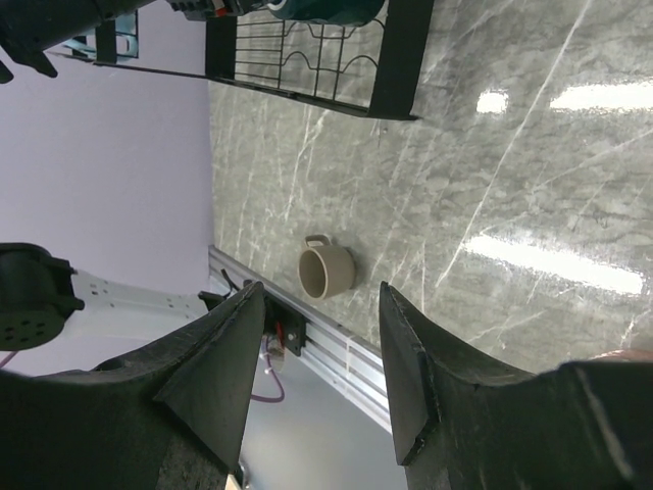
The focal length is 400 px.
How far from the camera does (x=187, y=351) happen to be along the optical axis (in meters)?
0.083

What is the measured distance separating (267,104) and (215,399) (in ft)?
1.949

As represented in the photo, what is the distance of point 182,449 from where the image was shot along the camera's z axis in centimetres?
7.2

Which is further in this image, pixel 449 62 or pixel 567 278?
pixel 449 62

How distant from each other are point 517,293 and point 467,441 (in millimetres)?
312

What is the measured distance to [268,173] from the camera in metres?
0.649

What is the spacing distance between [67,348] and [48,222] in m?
0.256

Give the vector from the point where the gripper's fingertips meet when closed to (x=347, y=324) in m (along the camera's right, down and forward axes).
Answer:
(0.023, 0.089, 0.383)

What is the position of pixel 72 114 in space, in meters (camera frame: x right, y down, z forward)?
(-0.457, -0.224, 0.693)

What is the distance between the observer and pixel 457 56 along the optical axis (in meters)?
0.352

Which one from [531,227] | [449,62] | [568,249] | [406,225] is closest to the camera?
[568,249]

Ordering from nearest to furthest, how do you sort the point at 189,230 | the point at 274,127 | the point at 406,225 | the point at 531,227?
1. the point at 531,227
2. the point at 406,225
3. the point at 274,127
4. the point at 189,230

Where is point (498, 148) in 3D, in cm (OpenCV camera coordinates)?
(13.7, -7.9, 33.3)

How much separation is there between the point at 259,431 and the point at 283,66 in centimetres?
68.6

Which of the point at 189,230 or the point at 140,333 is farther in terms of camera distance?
the point at 189,230

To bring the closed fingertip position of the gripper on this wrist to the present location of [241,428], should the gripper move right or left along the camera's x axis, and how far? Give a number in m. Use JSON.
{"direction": "left", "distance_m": 0.022}

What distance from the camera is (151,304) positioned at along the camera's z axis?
1.642 feet

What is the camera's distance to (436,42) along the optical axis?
0.367 meters

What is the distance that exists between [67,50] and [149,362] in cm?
47.1

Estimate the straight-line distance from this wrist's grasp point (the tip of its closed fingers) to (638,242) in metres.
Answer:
0.238

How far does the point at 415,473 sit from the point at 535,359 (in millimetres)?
299

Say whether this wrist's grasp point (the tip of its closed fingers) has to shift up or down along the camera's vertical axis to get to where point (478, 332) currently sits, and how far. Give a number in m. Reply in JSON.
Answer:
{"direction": "down", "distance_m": 0.065}

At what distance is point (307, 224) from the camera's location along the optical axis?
1.894 feet

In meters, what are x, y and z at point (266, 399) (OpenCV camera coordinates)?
(-0.126, 0.295, 0.751)

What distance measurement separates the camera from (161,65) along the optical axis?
0.756 metres

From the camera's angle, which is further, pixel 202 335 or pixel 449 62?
pixel 449 62

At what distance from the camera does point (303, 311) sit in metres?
0.616
